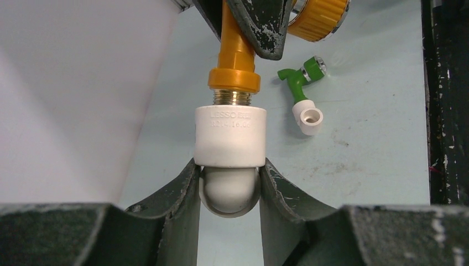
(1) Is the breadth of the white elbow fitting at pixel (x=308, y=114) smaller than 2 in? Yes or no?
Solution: yes
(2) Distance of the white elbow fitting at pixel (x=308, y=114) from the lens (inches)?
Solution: 14.7 in
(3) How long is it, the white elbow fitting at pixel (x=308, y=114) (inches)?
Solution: 2.3 in
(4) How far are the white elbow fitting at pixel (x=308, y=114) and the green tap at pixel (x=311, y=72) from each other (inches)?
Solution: 3.3 in
